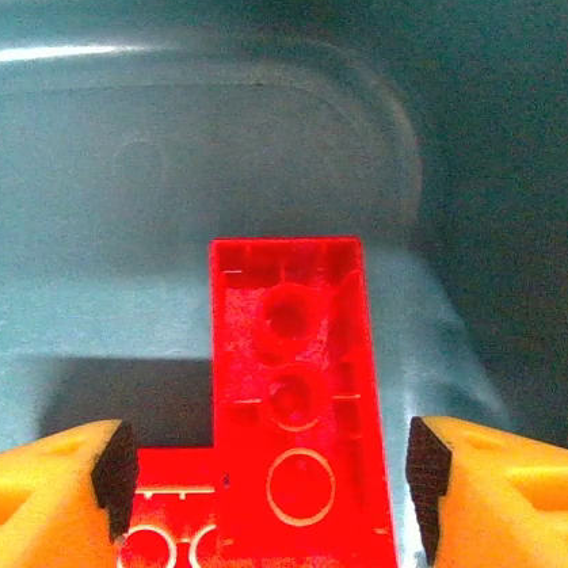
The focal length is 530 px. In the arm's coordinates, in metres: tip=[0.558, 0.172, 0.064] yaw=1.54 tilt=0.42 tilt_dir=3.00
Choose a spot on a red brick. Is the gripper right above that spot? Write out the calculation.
Red brick: pixel (297, 392)
Spot straight below the gripper: (272, 436)
Error right in the picture: about 0.005 m
Error up in the picture: about 0.007 m
Picture right, in the arm's axes = (cos(yaw), sin(yaw)) = (cos(1.54), sin(1.54)) = (0.031, 1.000)
Picture up, in the arm's axes = (-sin(yaw), cos(yaw)) = (-1.000, 0.031)
Move = error right * picture right + error up * picture up = 0.005 * (0.031, 1.000) + 0.007 * (-1.000, 0.031) = (-0.007, 0.005) m
Goal = tip + move = (0.558, 0.172) + (-0.007, 0.005) = (0.551, 0.177) m
Length of the move = sqrt((-0.007)^2 + 0.005^2) = 0.009 m
Lined up (within 0.02 m)? 0.009 < 0.02, so yes
